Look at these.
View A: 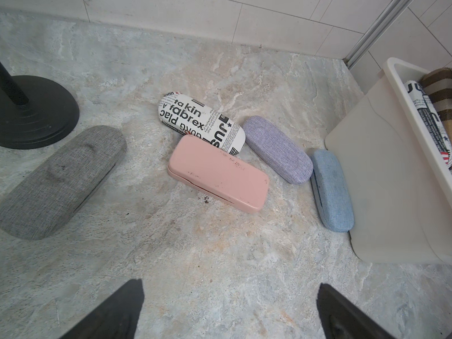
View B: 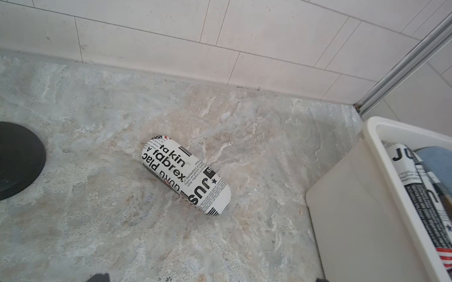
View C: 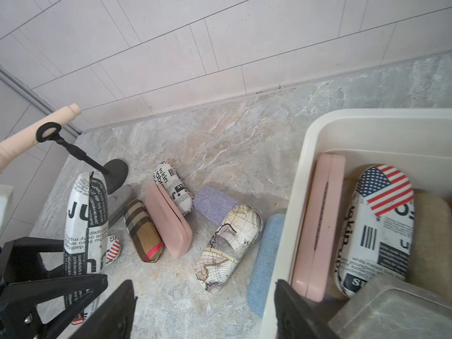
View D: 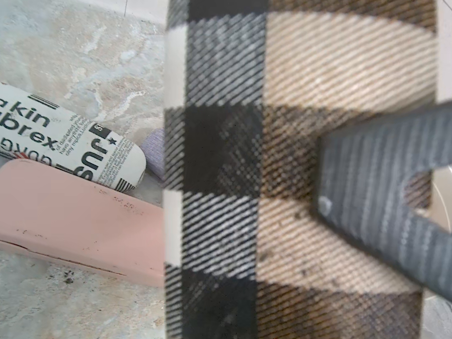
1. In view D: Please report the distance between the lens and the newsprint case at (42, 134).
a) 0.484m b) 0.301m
b) 0.301m
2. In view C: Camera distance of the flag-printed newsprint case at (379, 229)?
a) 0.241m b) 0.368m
a) 0.241m
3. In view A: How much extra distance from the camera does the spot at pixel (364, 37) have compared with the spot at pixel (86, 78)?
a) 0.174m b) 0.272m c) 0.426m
b) 0.272m
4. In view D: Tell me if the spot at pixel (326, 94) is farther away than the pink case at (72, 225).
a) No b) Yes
a) No
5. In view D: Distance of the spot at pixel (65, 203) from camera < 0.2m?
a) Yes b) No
b) No
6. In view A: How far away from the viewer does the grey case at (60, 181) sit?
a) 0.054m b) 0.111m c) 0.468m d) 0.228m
d) 0.228m
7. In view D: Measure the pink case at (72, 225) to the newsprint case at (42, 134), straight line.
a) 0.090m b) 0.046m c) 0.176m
a) 0.090m
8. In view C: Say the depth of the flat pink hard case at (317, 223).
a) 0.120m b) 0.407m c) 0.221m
c) 0.221m
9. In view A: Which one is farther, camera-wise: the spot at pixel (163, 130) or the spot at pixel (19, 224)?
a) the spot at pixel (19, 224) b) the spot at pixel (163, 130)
b) the spot at pixel (163, 130)
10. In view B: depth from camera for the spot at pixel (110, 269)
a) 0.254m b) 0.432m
a) 0.254m
